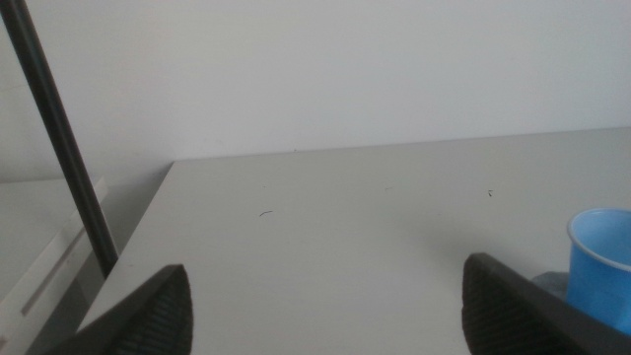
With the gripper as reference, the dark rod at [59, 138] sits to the left.
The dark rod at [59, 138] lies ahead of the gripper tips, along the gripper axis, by 12 inches.
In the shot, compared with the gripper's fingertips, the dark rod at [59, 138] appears higher.
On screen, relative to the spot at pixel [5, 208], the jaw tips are lower.
